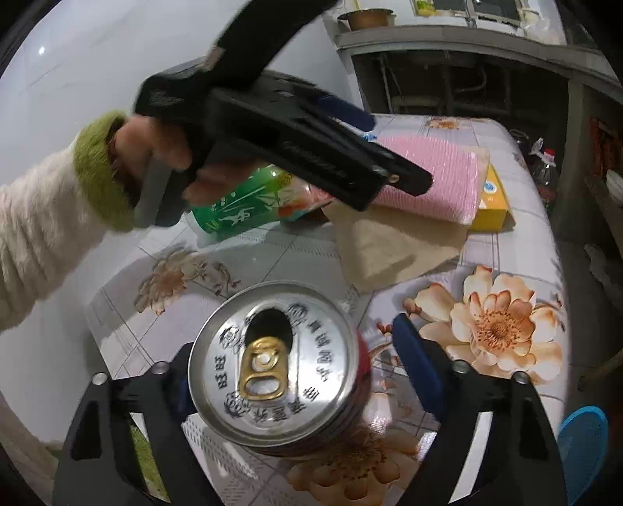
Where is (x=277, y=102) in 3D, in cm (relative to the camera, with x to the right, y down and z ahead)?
(-1.3, -6.6, 8.6)

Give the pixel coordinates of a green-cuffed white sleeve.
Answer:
(97, 175)

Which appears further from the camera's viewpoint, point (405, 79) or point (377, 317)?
point (405, 79)

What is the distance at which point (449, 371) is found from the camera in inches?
2.71

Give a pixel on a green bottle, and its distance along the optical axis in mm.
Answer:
[241, 210], 269 mm

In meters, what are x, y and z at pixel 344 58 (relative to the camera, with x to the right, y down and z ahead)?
(0.163, -0.909, 0.802)

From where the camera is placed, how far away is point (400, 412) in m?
0.113

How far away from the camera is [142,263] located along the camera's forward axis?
0.308 meters

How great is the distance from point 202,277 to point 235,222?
0.078 metres

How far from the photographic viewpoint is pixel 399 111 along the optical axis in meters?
1.247

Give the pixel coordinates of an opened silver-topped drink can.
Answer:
(272, 366)

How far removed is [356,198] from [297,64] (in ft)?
2.689

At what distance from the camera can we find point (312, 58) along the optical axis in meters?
0.661

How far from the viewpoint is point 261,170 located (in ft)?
0.833

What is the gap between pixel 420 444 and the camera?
0.307 ft

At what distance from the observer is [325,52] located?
0.708 meters

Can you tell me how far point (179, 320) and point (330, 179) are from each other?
0.694 ft

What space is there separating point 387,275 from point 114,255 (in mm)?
435

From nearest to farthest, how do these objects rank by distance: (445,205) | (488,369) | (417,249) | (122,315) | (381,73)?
(488,369) → (445,205) → (417,249) → (122,315) → (381,73)

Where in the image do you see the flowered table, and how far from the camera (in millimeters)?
(249, 265), 245 millimeters

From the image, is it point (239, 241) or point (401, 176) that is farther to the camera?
point (239, 241)
